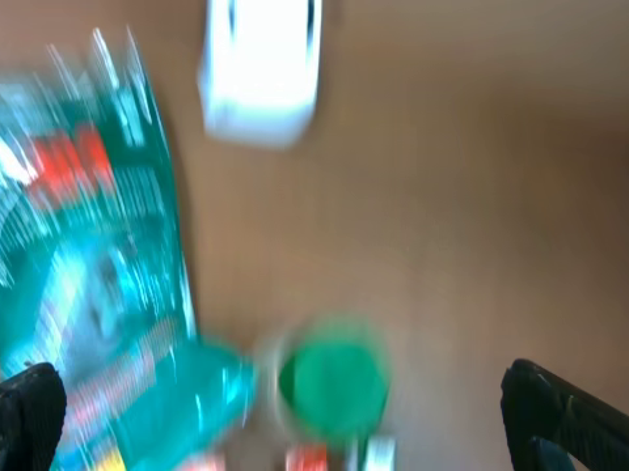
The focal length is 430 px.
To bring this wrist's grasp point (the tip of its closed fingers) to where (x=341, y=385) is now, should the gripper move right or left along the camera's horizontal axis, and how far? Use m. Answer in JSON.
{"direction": "right", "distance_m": 0.023}

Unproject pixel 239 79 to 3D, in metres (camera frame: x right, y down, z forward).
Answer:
(-0.058, -0.121, 0.325)

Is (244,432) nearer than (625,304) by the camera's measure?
Yes

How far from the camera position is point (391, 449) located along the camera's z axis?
0.342m

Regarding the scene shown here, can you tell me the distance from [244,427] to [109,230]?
0.543 ft

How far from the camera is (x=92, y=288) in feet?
0.839

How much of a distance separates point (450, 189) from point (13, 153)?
40.1 centimetres

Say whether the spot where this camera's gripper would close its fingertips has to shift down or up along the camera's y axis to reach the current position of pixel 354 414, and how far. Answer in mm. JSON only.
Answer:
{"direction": "down", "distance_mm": 70}

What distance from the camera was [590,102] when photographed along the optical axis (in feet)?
2.162

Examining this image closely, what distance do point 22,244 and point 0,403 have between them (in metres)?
0.223

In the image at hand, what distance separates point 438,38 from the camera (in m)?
0.541

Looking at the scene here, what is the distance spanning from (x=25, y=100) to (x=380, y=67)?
35.3cm

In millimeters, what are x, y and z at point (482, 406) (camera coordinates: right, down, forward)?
(154, 157, 398)

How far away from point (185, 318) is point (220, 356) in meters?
0.044

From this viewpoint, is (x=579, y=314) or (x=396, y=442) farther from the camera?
(x=579, y=314)

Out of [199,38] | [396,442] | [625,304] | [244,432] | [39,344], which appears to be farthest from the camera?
[625,304]

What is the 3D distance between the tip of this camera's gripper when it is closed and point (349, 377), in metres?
0.169

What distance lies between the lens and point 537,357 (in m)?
0.449

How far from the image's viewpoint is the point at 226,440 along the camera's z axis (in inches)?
11.41

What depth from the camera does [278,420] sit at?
311 millimetres

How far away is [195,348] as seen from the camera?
0.262 meters

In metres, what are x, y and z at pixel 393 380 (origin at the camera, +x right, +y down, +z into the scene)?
(0.067, 0.123, 0.365)

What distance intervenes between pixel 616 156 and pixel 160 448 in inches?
28.03

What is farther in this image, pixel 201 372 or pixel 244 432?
pixel 244 432

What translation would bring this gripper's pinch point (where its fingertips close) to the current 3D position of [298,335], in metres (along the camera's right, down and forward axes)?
(-0.006, 0.046, 0.244)

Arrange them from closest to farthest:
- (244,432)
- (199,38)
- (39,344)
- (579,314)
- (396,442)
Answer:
(39,344)
(244,432)
(396,442)
(199,38)
(579,314)

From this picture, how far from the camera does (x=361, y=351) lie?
261 millimetres
